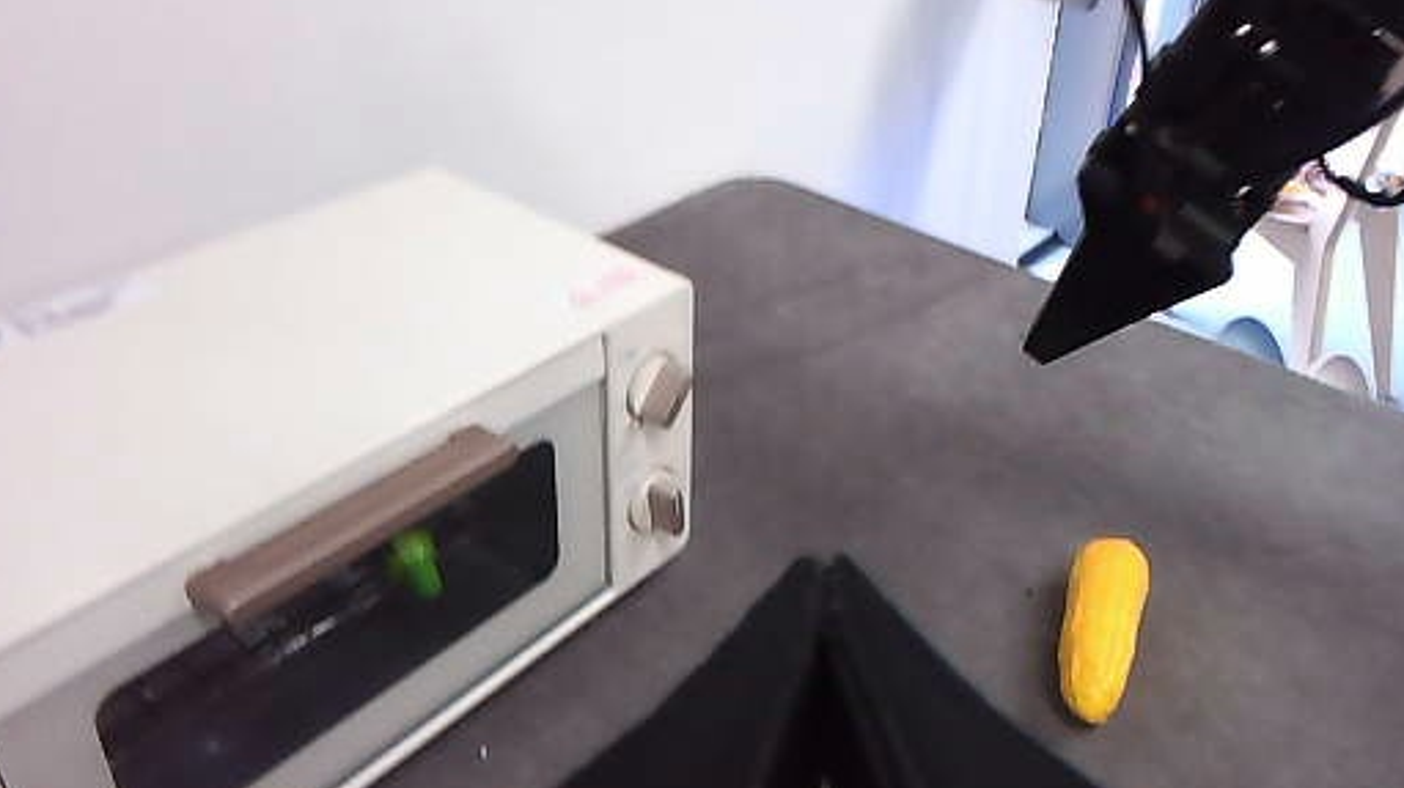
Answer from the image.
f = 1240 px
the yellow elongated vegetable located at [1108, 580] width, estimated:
3.8cm
